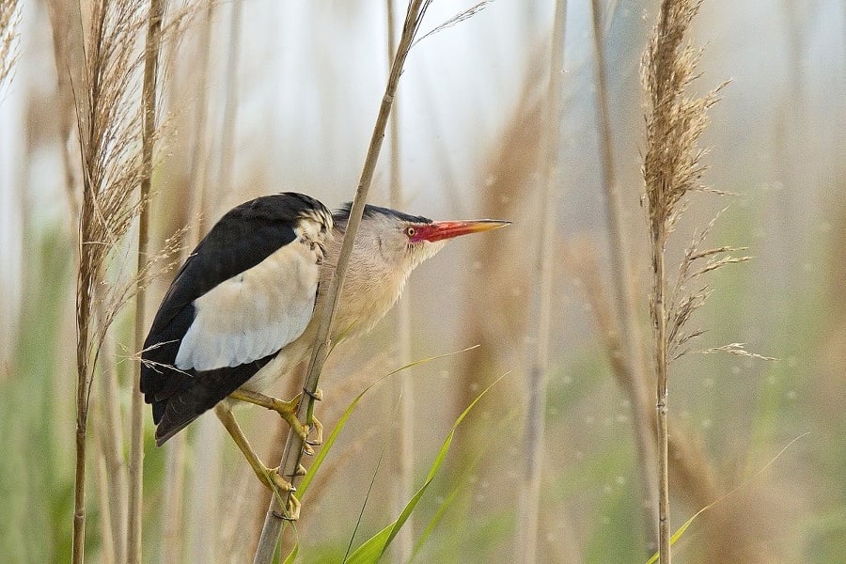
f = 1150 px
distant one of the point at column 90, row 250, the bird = bird
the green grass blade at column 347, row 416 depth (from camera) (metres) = 0.682
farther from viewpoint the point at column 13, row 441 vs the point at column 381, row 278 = point at column 13, row 441
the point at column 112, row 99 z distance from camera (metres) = 0.643
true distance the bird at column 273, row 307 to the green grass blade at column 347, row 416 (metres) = 0.122
